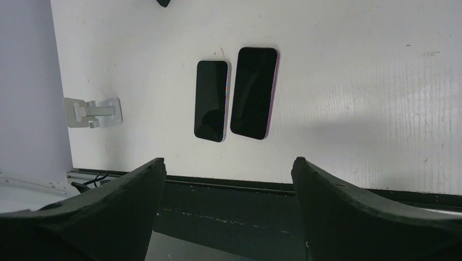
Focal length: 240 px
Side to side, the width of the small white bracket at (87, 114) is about 7 centimeters.
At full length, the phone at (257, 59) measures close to 15 centimeters.
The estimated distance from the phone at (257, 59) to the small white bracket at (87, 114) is 40 centimeters.
